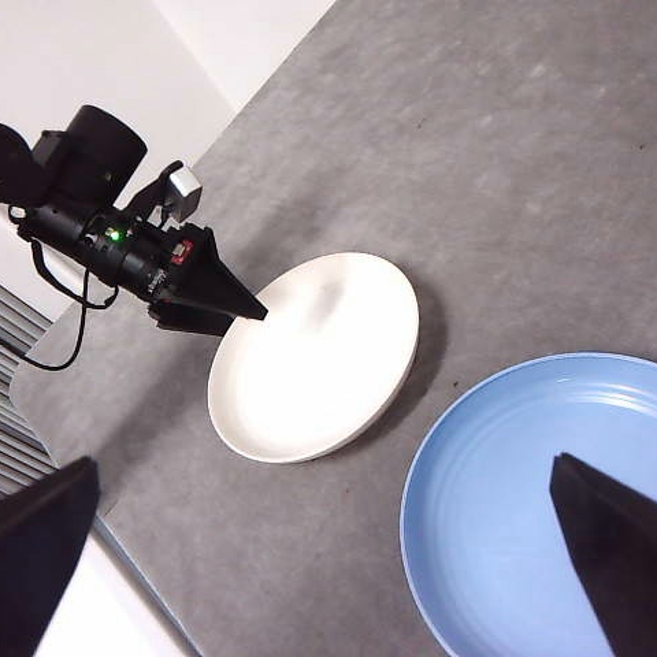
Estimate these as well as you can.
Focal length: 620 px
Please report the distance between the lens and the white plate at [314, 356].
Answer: 52.4 centimetres
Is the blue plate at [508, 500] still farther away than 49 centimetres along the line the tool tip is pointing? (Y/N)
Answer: N
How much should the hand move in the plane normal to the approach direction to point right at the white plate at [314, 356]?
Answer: 0.9 centimetres left and 14.1 centimetres down
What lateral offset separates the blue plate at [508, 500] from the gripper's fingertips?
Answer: 10.9 centimetres right
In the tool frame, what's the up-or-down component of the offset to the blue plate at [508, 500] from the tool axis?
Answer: 15.8 centimetres down
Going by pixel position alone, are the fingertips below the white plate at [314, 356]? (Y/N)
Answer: Y
